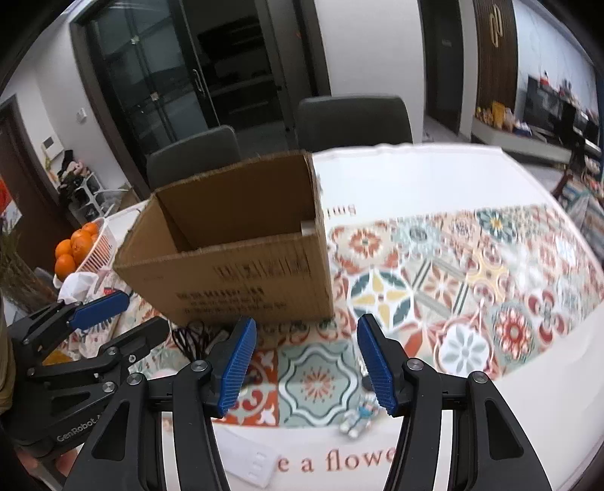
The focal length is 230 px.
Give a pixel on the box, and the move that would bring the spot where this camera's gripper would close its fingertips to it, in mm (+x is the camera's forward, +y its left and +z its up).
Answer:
(242, 257), offset (53, 52, 39)

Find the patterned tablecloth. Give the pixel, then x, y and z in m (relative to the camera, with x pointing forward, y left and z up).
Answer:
(472,287), at (0.267, -0.236, -0.039)

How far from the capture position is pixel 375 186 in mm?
440

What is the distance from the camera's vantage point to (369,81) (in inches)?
39.42

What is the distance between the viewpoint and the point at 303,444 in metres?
0.191

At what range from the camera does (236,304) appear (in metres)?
0.245

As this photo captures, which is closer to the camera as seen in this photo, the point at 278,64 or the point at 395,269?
the point at 395,269

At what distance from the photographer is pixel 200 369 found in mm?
72

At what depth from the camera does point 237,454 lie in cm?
17.6

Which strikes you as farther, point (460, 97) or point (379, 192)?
point (460, 97)

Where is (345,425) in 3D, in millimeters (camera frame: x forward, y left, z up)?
(189, -41, -167)

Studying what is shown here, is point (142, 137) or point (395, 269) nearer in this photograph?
point (395, 269)

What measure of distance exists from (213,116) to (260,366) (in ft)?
4.953

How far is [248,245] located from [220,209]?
174mm

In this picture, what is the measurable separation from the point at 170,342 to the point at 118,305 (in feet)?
0.600

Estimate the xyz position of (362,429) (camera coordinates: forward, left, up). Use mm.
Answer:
(184, -57, -170)

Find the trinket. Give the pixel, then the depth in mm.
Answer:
[359,416], 189 mm

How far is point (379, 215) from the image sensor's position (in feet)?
1.261

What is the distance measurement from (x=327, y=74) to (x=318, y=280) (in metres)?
1.296

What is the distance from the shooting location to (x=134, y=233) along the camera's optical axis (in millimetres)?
235
